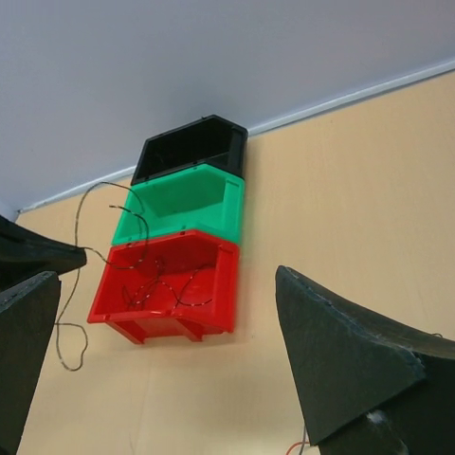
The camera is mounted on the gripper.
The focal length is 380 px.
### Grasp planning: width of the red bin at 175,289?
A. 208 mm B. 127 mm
B

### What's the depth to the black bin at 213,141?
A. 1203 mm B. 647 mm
B

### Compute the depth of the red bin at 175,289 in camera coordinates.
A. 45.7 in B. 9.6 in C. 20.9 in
C

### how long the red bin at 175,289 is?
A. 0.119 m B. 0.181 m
B

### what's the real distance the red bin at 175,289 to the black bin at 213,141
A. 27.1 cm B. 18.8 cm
A

